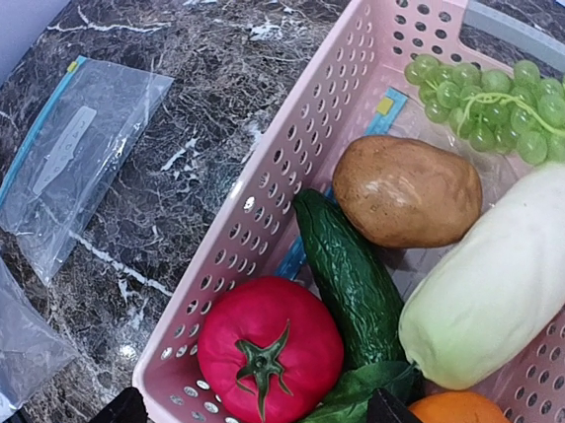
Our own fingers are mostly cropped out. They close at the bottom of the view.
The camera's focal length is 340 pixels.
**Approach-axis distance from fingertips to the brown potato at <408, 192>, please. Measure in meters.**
0.093 meters in the pointing direction.

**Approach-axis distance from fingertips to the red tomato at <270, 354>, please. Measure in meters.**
0.053 meters in the pointing direction.

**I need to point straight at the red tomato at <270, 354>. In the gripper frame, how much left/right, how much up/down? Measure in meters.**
It's 0.006 meters right and 0.029 meters down in the gripper's frame.

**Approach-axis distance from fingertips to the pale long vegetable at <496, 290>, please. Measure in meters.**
0.037 meters in the pointing direction.

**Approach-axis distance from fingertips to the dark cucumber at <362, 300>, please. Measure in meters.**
0.081 meters in the pointing direction.

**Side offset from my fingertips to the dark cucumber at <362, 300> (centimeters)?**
About 5.6 centimeters right, I think.

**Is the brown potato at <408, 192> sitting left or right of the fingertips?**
Easy: right.

